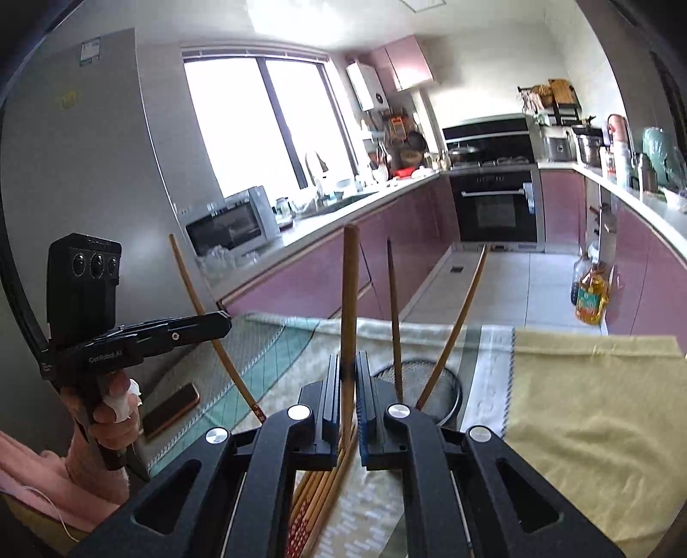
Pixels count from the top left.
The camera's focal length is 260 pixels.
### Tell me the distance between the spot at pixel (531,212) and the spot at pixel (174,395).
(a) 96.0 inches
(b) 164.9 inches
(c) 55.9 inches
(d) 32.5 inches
a

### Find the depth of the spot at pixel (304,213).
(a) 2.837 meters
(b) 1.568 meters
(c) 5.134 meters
b

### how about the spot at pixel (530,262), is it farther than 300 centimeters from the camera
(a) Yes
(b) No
b

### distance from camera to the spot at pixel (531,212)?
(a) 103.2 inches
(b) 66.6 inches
b

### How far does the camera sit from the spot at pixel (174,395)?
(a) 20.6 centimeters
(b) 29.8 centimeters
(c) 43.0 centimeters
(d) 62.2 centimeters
c

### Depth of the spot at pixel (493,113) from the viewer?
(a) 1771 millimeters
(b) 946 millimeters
a

